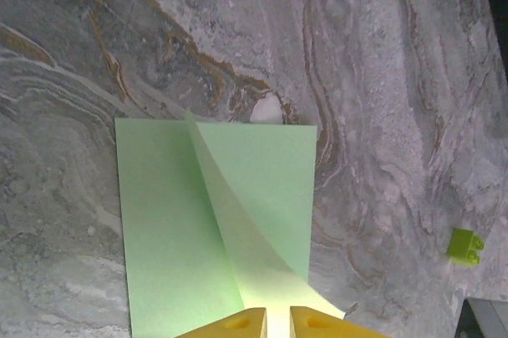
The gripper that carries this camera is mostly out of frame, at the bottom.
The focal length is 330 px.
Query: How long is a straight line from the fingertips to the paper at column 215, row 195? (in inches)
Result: 2.3in
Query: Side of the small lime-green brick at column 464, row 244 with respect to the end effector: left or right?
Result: Right
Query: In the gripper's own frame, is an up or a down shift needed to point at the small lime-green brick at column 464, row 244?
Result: Down
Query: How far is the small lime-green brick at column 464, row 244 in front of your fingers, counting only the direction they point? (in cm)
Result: 21.8cm
